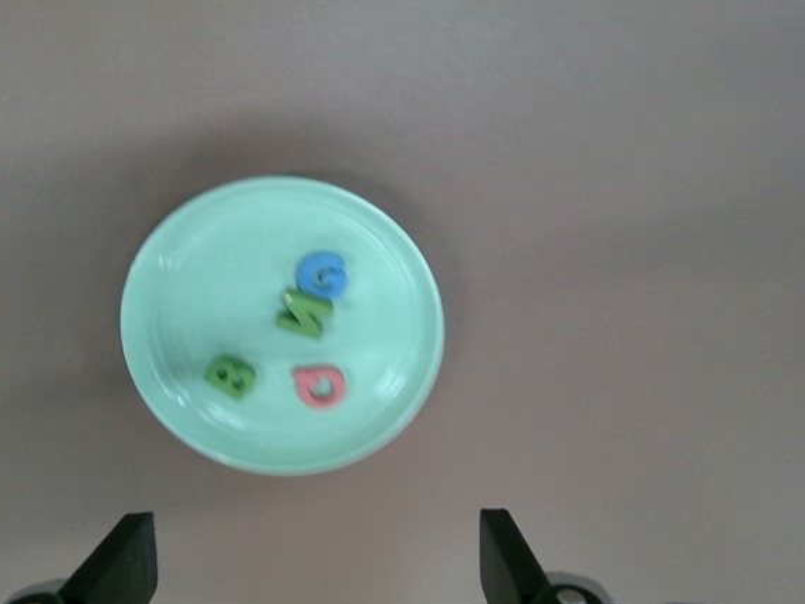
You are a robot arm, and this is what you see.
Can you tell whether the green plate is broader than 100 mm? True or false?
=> True
